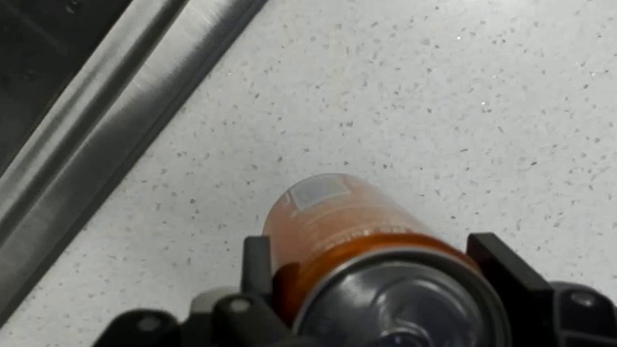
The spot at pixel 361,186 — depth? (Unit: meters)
About 0.199 m
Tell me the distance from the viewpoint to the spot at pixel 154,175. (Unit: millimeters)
About 314 mm
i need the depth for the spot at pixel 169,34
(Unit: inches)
About 11.5 in
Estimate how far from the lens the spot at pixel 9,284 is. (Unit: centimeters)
About 32.1 cm
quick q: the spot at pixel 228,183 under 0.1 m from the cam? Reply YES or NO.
NO
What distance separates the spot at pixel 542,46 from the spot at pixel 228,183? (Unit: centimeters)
About 18.0 cm
